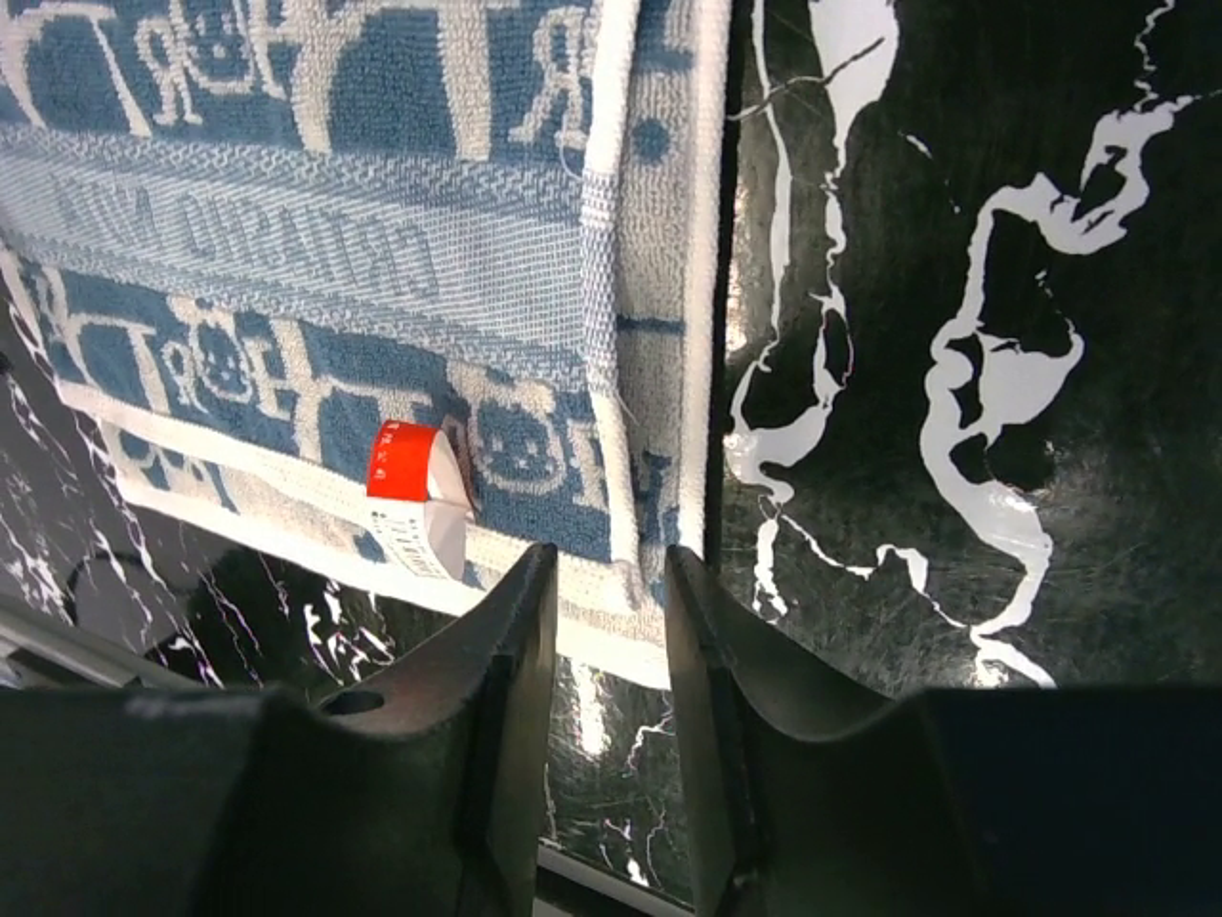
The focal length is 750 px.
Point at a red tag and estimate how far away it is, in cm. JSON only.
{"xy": [405, 444], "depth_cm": 17.8}
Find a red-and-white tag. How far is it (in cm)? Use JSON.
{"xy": [413, 486], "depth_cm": 17.6}
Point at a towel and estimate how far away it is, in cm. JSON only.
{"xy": [298, 224], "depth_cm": 18.3}
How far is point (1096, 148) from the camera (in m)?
0.109
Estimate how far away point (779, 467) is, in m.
0.158
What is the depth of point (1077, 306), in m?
0.119
